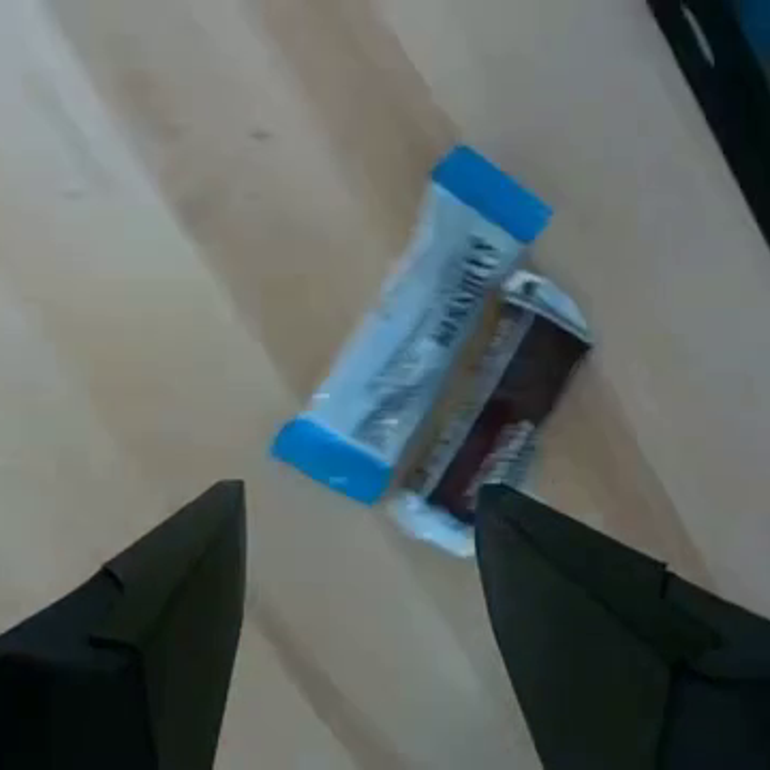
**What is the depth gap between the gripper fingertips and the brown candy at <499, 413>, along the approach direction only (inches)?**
Approximately 3.2 in.

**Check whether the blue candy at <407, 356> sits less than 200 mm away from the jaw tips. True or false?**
True

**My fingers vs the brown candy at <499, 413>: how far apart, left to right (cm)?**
4.4 cm right, approximately.

